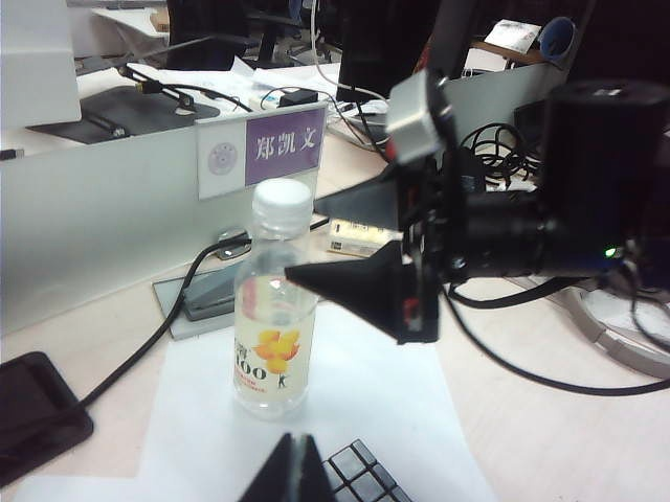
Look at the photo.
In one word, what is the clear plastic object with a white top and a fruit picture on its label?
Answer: Bottle
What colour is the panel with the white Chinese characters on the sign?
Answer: The panel is purple.
Is the white cap at pixel (x=283, y=202) leftward or rightward of the gripper? Tell me briefly.
Answer: Left, no doubt.
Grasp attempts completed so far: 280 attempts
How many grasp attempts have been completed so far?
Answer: 280 attempts have been completed so far.
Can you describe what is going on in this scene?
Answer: A black robot arm with a gripper reaches in from the right over a cluttered office desk, close to a plastic drink container standing on white paper. A low partition with a name sign runs behind it, and cables, papers and other equipment are spread around.
